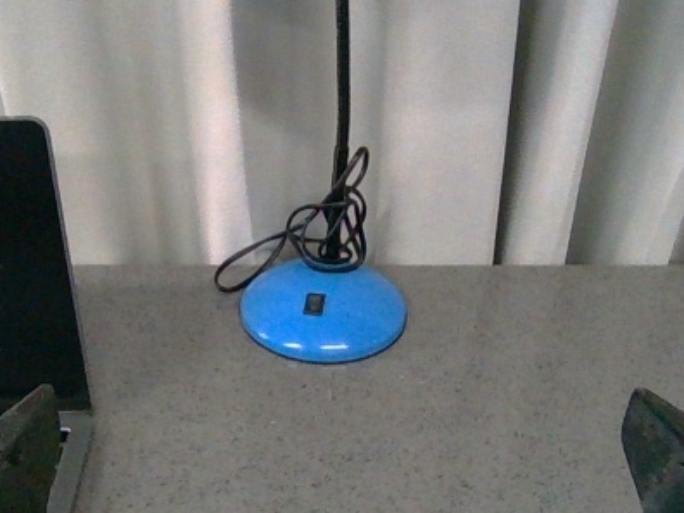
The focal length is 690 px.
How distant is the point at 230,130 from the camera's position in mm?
577

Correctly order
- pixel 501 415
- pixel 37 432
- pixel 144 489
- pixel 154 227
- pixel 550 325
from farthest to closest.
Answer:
pixel 154 227, pixel 550 325, pixel 501 415, pixel 144 489, pixel 37 432

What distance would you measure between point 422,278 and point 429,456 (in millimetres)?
223

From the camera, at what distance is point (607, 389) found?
1.740ft

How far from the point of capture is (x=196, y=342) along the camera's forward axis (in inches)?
21.59

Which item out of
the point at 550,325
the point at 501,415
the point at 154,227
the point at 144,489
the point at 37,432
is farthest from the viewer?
the point at 154,227

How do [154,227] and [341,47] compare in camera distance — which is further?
[154,227]

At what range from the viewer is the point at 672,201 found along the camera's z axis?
2.157 ft

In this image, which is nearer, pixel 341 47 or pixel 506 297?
pixel 341 47

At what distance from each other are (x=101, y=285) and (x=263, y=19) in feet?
0.91

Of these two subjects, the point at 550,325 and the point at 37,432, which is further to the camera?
the point at 550,325

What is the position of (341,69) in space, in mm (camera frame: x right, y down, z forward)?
(-2, -141, 521)

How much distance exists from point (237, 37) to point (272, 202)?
0.16 meters

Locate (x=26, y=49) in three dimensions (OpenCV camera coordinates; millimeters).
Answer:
(-253, -167, 526)

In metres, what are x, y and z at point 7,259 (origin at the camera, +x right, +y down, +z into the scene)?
(-0.199, 0.002, 0.392)

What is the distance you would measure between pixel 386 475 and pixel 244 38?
1.130ft

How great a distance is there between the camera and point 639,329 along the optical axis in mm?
603

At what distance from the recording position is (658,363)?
56.2 centimetres

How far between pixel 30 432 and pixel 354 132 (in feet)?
1.77

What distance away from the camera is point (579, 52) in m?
0.57

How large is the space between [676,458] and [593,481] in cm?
39.6

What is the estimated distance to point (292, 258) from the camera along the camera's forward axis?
25.42 inches

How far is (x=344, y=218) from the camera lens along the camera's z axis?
597mm
